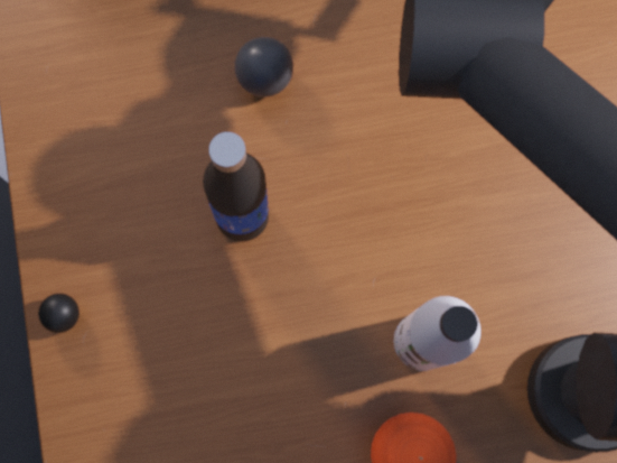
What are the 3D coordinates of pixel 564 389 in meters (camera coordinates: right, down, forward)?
(0.255, 0.157, 0.802)

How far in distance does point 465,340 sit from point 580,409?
13.9 centimetres

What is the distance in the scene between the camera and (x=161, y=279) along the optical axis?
2.824ft

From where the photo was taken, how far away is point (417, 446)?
0.76m

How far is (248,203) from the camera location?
2.406 ft

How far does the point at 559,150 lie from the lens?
574 mm

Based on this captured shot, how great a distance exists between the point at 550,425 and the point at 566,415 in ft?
0.06

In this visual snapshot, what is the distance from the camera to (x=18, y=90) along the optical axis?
0.91m

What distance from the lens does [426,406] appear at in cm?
84.0

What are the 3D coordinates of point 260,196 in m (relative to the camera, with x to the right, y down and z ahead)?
(-0.046, -0.033, 0.741)

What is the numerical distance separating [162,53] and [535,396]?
56.1 cm

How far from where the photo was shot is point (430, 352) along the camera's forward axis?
0.71 meters

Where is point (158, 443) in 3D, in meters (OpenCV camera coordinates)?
(-0.158, 0.223, 0.823)

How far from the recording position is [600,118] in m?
0.56

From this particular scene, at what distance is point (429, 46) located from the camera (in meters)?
0.60
